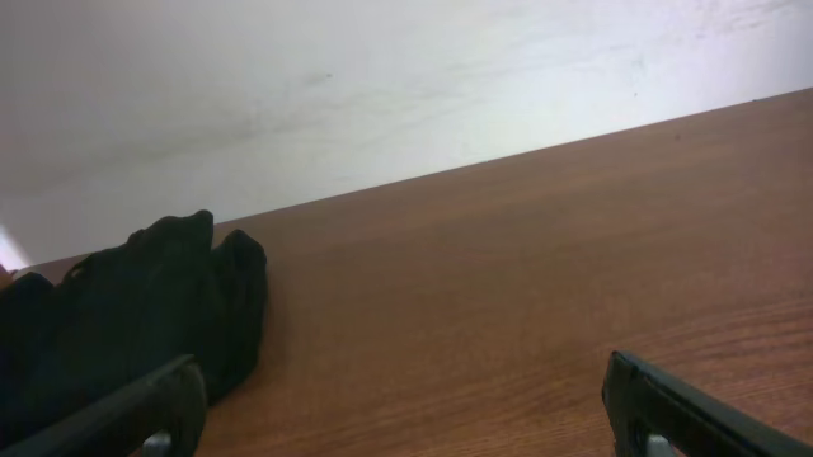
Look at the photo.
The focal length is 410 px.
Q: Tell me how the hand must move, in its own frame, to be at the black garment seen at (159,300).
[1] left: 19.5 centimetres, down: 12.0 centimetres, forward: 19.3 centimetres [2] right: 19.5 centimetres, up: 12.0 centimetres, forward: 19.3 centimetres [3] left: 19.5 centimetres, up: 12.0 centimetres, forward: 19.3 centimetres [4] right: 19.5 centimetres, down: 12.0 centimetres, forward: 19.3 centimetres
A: [1] left: 19.5 centimetres, down: 12.0 centimetres, forward: 19.3 centimetres
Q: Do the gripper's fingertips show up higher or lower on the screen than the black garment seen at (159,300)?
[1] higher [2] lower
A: [2] lower
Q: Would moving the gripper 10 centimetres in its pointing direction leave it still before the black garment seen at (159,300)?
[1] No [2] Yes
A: [2] Yes
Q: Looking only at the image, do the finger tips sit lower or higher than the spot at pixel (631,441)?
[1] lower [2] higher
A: [2] higher
